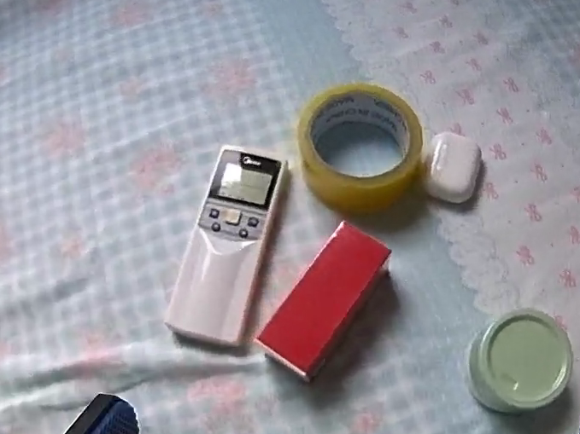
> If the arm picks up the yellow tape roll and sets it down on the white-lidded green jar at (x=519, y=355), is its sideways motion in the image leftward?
no
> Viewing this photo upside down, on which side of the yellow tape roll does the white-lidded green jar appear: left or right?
left
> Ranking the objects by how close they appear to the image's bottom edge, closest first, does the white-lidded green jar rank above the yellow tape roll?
yes
